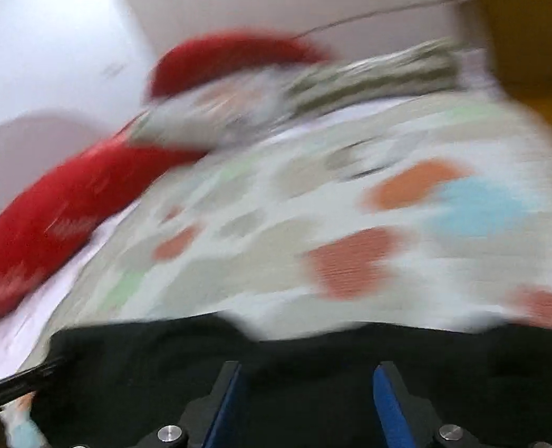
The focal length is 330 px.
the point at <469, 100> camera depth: 48 cm
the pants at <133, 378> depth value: 25 cm
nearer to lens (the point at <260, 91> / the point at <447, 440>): the point at <447, 440>
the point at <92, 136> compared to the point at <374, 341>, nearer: the point at <374, 341>
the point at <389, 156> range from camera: 41 cm
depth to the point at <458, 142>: 37 cm
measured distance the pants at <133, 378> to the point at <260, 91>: 78 cm
